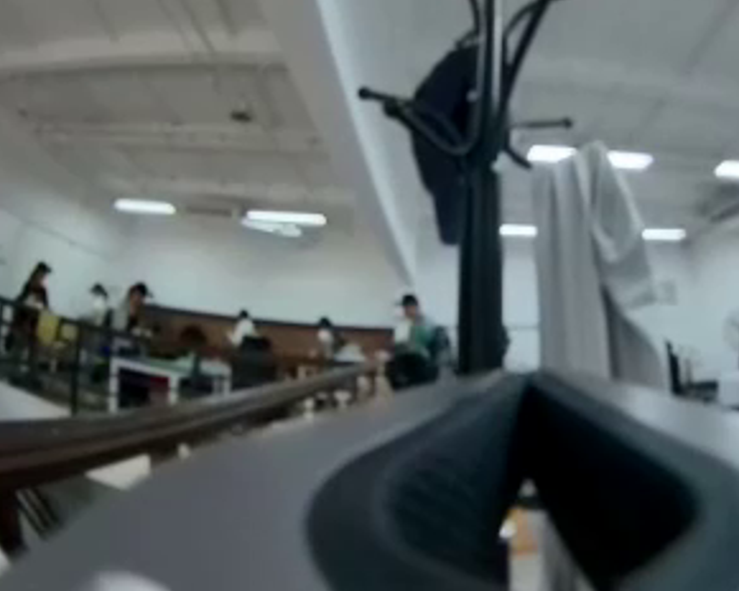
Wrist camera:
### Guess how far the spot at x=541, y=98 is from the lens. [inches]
Close to 128.7 in.

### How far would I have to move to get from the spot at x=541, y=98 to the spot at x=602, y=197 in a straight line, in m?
The distance is about 3.793 m.

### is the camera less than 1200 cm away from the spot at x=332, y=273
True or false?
True.

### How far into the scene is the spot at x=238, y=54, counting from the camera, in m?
Maybe 3.204 m.

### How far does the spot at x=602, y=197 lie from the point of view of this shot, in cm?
About 32.1 cm.

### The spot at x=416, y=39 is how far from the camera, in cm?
Depth: 285.6 cm.

